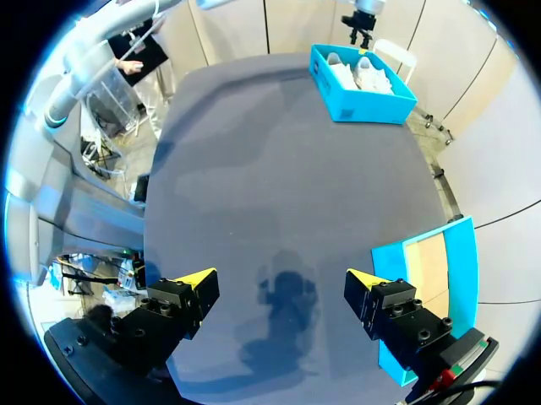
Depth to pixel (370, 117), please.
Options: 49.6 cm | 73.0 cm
49.6 cm
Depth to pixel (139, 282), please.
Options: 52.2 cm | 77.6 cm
77.6 cm
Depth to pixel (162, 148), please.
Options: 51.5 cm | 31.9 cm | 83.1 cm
51.5 cm
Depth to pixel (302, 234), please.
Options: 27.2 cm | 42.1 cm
42.1 cm
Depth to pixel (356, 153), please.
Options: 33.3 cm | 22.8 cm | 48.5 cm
48.5 cm
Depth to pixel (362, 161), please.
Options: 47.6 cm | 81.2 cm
47.6 cm
